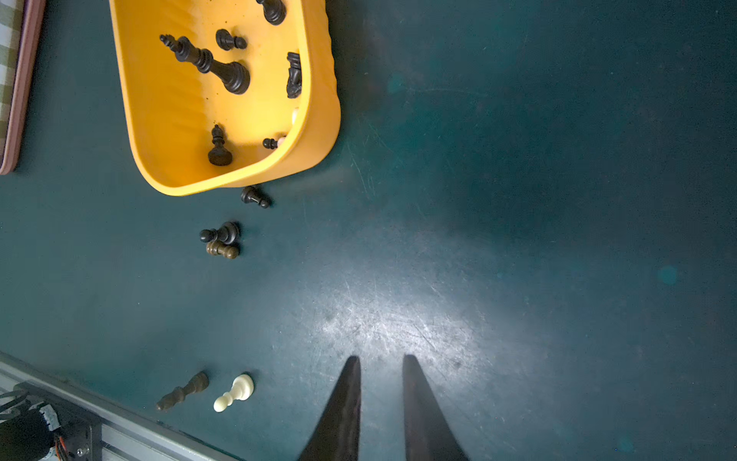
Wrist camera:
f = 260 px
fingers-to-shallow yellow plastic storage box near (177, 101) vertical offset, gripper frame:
3.1 in up
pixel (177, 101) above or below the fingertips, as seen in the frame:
above
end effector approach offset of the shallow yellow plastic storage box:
7.5 in
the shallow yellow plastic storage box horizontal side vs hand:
left
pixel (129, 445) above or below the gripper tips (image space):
below
